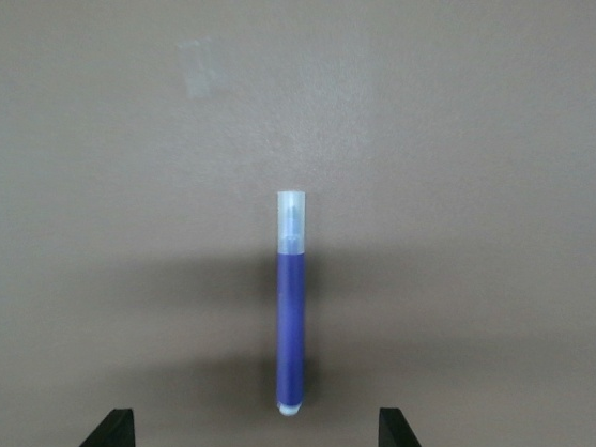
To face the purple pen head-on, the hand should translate 1 centimetre to the right and 2 centimetres up.
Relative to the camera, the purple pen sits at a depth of 24 centimetres.
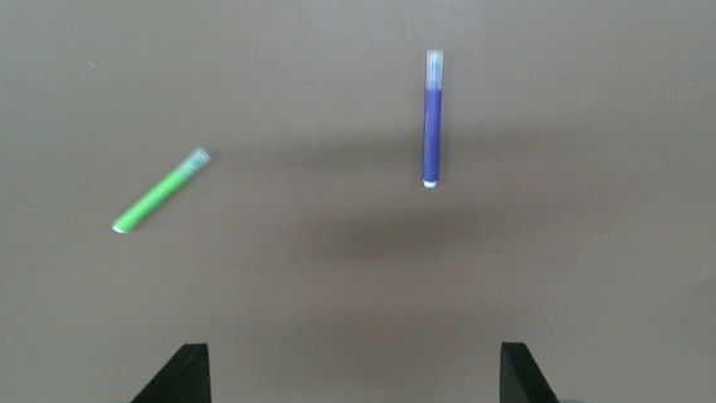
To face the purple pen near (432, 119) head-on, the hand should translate 5 centimetres to the right and 8 centimetres up.
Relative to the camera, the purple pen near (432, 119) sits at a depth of 48 centimetres.
